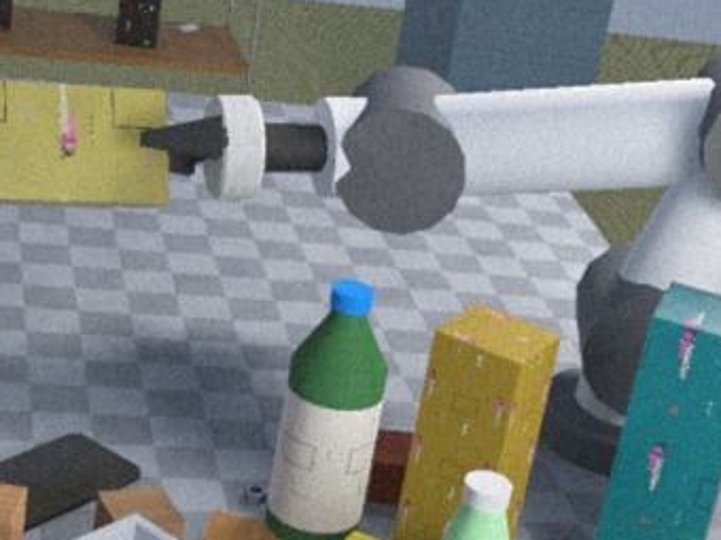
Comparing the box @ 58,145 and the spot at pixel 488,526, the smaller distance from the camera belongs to the spot at pixel 488,526.
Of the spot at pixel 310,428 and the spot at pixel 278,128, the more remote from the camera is the spot at pixel 278,128.
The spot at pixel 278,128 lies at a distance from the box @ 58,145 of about 0.18 metres.
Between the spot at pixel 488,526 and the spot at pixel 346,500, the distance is 0.17 metres.
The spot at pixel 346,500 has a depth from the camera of 1.29 metres.
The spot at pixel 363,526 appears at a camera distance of 1.34 metres.
